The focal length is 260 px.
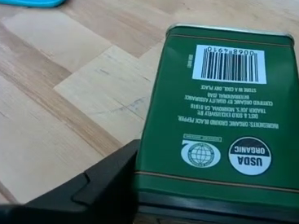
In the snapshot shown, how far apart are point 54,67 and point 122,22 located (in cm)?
5.1

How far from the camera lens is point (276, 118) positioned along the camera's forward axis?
8.4cm

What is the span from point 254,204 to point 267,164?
1.3 cm

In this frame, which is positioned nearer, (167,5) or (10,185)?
(10,185)

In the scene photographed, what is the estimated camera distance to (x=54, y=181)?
11.6cm

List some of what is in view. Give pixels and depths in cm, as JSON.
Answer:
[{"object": "wooden counter", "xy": [46, 83], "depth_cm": 14.8}, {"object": "green rectangular spice tin", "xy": [223, 124], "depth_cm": 8.6}]

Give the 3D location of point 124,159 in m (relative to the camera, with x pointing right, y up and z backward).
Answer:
(-0.008, -0.015, -0.088)

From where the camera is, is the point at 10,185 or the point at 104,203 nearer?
the point at 104,203

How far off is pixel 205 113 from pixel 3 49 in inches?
5.37

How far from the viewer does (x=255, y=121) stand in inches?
3.32

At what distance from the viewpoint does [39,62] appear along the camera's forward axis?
158 mm

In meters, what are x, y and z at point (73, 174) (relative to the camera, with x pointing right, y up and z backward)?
(-0.031, -0.026, -0.117)

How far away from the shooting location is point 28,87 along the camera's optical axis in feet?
0.486

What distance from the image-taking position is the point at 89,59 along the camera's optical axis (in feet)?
0.511

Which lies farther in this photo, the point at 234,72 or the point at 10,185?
the point at 10,185

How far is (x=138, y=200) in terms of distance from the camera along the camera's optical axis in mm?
78

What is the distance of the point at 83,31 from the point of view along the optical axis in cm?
17.1
